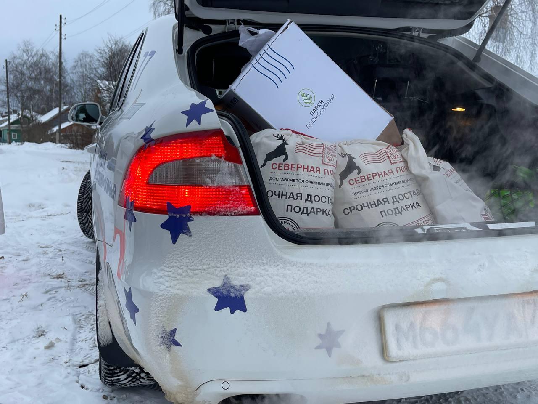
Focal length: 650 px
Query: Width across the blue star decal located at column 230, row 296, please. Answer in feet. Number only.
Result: 0.3
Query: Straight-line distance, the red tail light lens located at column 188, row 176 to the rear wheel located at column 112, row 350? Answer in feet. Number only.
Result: 2.2
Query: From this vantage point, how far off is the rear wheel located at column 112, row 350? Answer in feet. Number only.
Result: 6.8
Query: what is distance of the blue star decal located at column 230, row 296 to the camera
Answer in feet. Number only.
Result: 5.7
